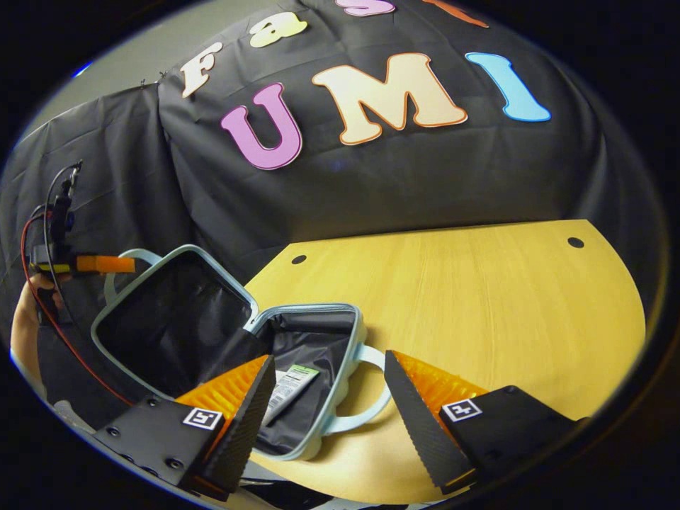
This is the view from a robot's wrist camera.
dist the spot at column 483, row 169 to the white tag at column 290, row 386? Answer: approx 74.2 centimeters
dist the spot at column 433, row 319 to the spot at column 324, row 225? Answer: approx 52.2 centimeters
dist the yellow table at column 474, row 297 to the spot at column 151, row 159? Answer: approx 124.9 centimeters
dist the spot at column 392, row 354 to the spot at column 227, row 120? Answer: approx 90.0 centimeters
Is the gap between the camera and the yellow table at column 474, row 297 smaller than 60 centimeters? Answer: yes
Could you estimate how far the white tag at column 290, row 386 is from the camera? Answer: 30.6 centimeters, roughly.
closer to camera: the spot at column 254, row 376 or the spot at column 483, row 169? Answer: The spot at column 254, row 376.
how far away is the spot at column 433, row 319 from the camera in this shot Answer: The spot at column 433, row 319 sits about 38.7 centimeters away.
